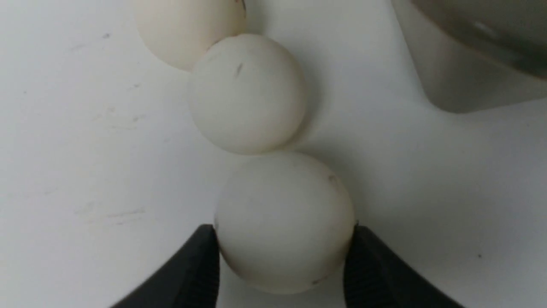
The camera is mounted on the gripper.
depth reading for the ball at (285, 216) - 3.8 in.
width of the ball at (285, 216) in scene - 1.5 in.
